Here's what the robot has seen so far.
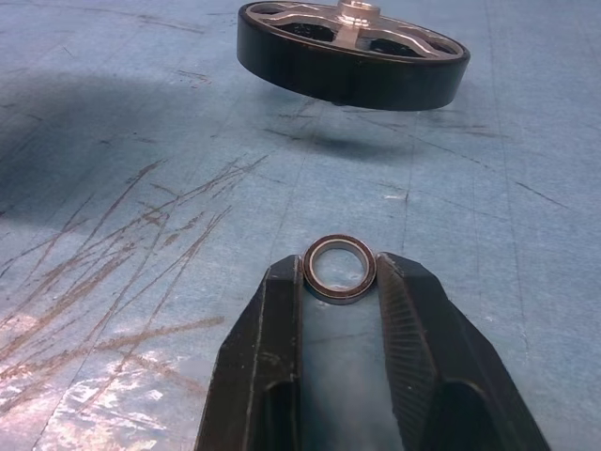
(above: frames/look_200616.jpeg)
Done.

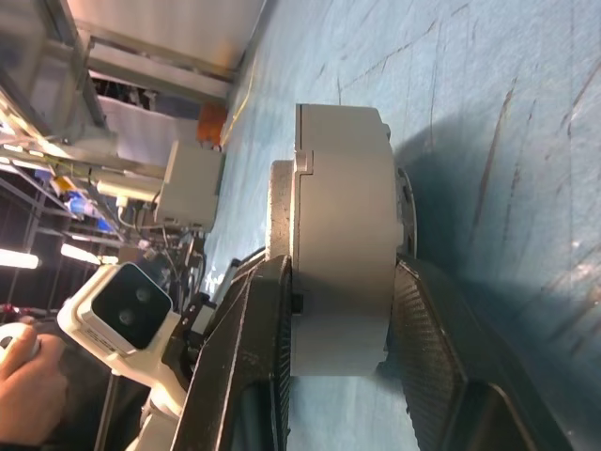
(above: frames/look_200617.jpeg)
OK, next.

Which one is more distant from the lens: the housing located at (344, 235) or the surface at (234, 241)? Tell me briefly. The surface at (234, 241) is deeper.
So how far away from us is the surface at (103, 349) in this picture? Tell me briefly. Its depth is about 19.9 cm.
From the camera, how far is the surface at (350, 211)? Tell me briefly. Its depth is about 9.0 cm.
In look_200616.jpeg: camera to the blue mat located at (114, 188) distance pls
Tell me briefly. Approximately 12.8 cm.
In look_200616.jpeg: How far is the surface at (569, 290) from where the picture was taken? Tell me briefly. Estimated at 10.4 cm.
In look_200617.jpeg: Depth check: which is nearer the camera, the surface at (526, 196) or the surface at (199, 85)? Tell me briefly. the surface at (526, 196)
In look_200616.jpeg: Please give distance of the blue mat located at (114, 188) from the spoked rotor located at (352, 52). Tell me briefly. I'd say 9.1 cm.
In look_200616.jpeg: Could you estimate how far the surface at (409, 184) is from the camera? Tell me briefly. Close to 12.8 cm.
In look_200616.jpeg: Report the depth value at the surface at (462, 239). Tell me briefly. 11.4 cm from the camera.
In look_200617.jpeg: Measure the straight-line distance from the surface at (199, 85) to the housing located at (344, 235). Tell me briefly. Roughly 98.4 cm.
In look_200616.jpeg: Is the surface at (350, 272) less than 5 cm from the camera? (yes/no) No.
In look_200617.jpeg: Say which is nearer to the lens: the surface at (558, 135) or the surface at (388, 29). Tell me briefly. The surface at (558, 135), it seems.
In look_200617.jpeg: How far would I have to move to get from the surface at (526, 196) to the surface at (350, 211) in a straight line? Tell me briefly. I get 4.5 cm.
